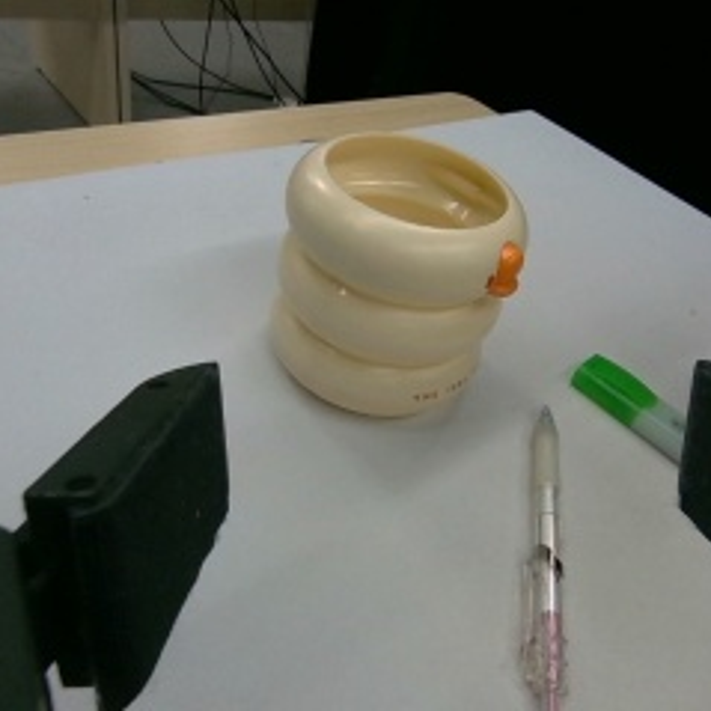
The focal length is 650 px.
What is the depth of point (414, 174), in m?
0.299
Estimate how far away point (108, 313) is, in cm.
30.6
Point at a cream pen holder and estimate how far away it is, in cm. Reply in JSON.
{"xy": [403, 272], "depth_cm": 23.7}
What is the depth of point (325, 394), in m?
0.286
